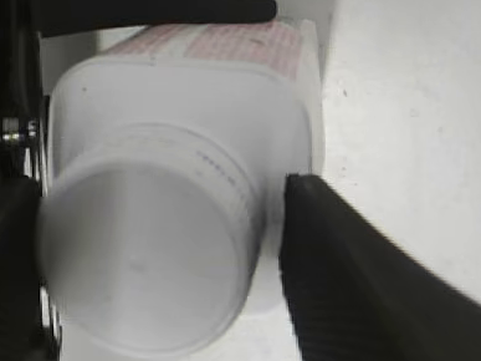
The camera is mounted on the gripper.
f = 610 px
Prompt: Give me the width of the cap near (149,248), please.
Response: 3.5 cm

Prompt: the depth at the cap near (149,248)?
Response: 9.3 cm

